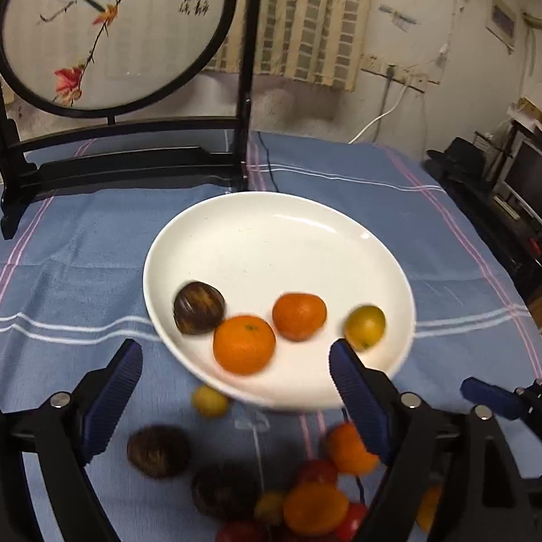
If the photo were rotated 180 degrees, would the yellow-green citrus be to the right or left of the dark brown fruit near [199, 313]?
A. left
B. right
A
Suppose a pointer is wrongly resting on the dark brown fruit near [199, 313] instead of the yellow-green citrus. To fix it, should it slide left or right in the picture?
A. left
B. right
B
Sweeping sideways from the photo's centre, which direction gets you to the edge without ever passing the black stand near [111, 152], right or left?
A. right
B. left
A
